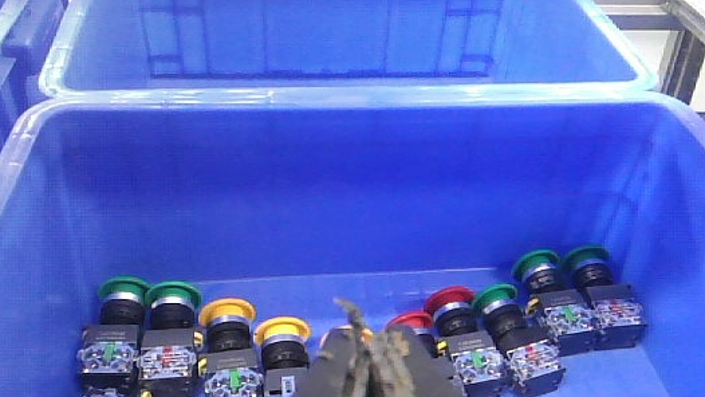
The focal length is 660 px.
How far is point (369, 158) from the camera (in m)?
0.447
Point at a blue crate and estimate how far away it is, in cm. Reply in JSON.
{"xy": [241, 10], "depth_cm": 69.7}
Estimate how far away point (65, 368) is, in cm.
39.7
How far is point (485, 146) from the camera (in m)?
0.456
